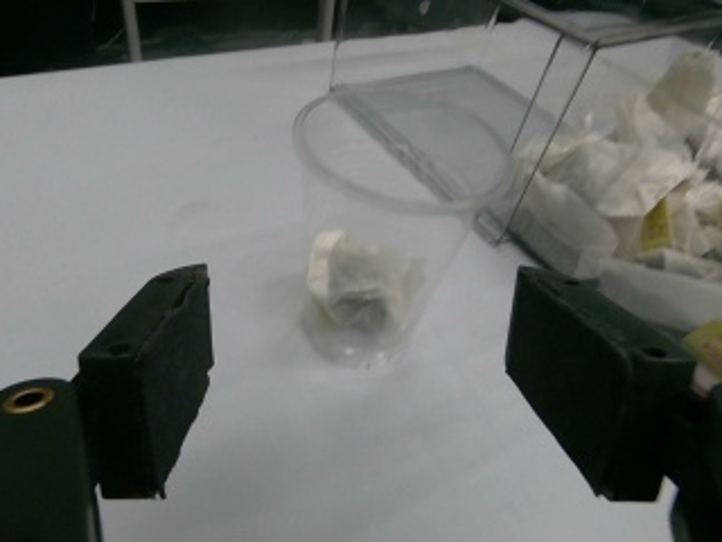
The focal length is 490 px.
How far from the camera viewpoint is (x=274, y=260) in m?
0.242

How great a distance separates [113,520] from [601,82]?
0.245m

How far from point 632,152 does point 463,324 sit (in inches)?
4.46

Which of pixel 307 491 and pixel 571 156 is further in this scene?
pixel 571 156

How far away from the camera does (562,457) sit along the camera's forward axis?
197 mm

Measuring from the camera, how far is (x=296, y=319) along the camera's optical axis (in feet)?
0.720

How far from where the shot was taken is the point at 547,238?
0.261 m

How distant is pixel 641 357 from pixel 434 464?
0.426ft

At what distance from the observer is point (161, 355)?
7.1 centimetres

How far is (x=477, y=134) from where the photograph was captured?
179 mm

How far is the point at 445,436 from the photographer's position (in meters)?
0.194

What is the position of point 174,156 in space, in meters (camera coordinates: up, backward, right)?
(0.069, -0.286, -0.113)

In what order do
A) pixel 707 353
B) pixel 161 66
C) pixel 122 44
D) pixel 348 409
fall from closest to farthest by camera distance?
pixel 348 409, pixel 707 353, pixel 161 66, pixel 122 44

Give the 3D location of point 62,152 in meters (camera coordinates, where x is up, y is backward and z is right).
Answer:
(0.070, -0.272, -0.176)

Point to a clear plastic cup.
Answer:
(398, 226)

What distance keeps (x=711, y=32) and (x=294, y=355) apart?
24.9cm

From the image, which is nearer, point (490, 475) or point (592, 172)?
point (490, 475)

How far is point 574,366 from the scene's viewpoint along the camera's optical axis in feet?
0.271
